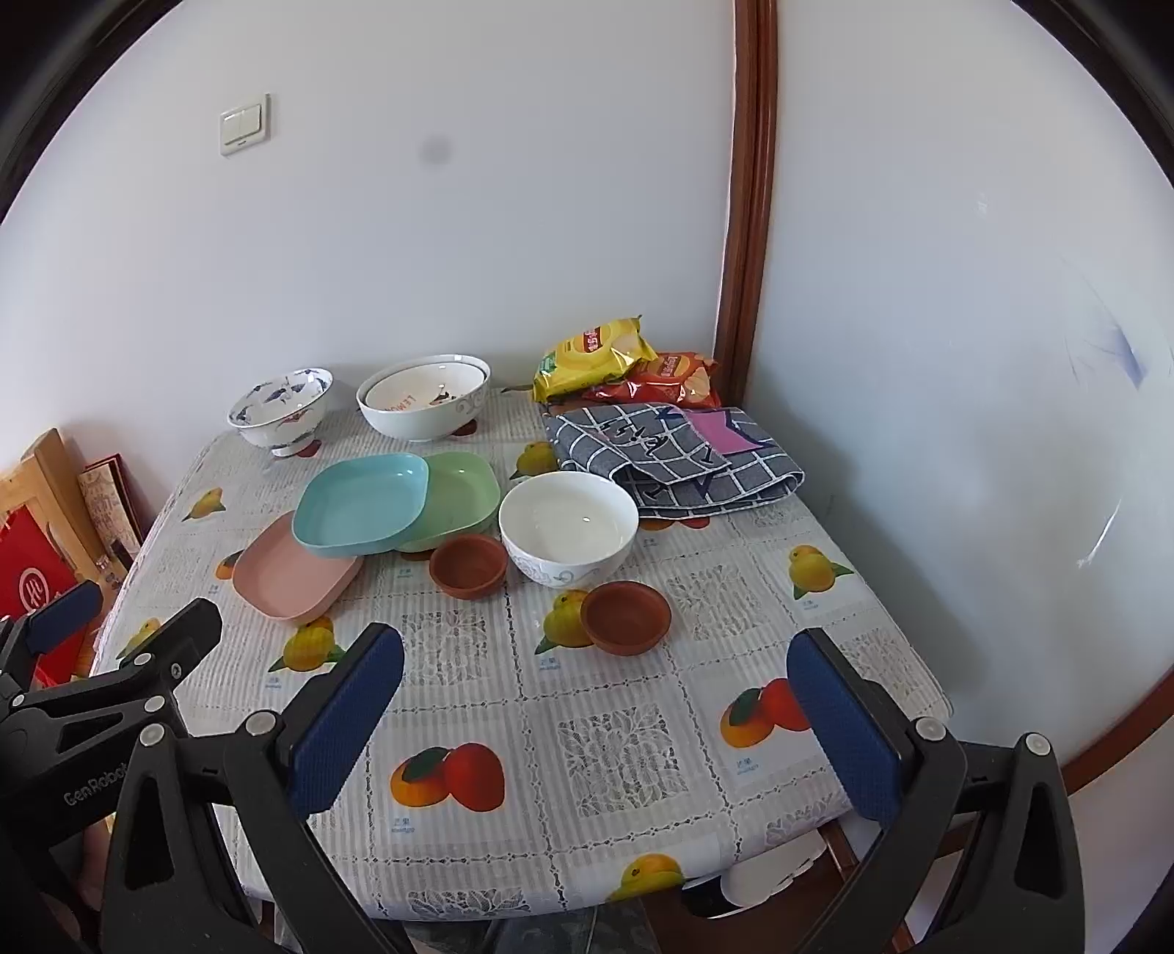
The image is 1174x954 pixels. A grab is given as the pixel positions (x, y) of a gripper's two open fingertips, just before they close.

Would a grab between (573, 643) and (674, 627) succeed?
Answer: Yes

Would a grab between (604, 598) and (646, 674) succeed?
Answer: No

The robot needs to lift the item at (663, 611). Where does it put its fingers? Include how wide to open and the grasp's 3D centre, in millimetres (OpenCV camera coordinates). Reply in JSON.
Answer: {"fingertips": [[573, 635], [673, 633]], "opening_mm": 83, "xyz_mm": [23, 111, 361]}

